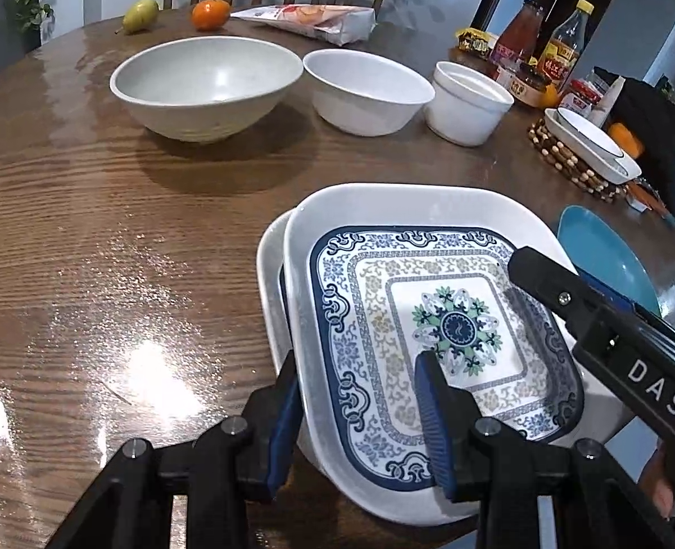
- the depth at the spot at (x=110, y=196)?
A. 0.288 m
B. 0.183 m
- B.
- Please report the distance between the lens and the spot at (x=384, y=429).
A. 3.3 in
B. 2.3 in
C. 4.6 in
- C.
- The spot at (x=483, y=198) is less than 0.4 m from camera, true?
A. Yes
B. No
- A.
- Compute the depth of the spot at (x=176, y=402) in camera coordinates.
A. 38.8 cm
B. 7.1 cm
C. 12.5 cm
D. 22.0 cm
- C.
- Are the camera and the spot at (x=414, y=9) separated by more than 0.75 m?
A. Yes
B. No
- A.
